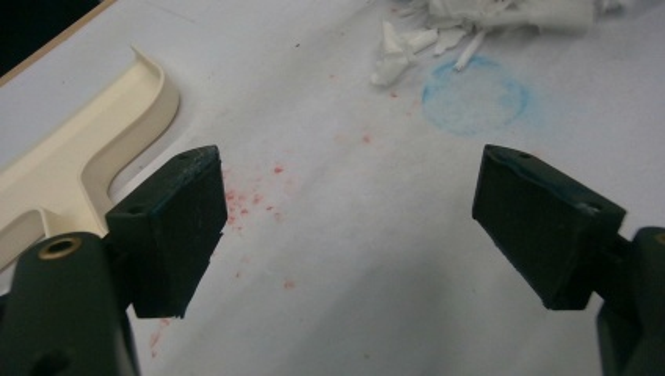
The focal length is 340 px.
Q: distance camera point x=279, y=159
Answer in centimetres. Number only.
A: 17.3
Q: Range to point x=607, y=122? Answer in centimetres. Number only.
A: 13.2
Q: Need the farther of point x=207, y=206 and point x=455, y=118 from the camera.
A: point x=455, y=118
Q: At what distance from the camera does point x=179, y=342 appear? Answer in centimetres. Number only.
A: 13.7
